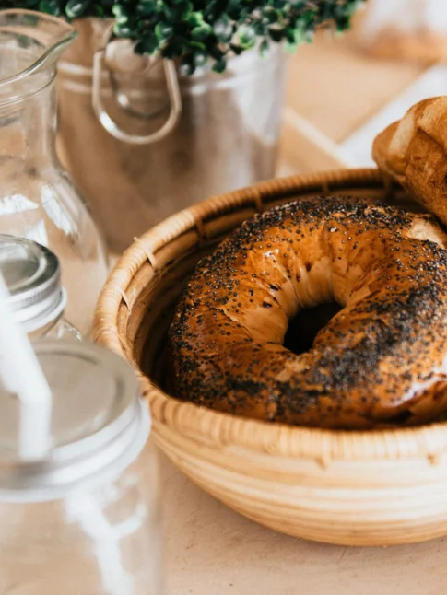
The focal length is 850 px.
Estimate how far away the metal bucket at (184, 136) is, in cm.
81.3
